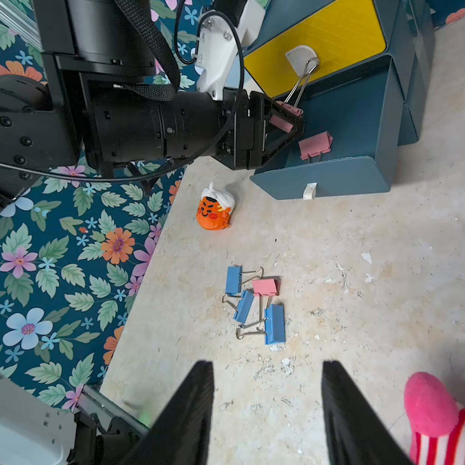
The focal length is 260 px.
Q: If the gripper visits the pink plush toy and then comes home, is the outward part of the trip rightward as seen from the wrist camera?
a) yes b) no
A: a)
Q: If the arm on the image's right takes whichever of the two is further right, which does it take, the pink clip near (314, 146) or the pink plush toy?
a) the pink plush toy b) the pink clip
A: a)
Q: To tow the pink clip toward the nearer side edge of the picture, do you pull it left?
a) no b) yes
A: a)
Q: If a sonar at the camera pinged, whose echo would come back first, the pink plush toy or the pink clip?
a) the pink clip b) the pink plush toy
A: b)
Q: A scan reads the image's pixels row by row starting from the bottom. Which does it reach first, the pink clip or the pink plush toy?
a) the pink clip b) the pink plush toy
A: b)
